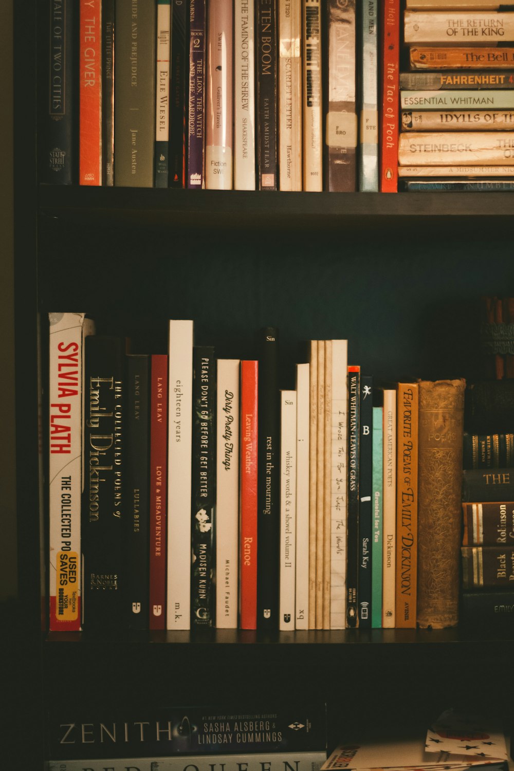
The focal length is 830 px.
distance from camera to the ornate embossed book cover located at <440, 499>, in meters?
about 0.615 m
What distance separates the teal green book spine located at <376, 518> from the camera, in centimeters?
about 62.0 cm
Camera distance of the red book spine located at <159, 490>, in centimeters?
about 60.9 cm
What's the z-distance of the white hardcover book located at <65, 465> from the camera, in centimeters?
about 60.3 cm
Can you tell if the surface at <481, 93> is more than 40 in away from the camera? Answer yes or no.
no
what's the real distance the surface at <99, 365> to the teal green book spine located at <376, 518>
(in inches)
about 9.2 in
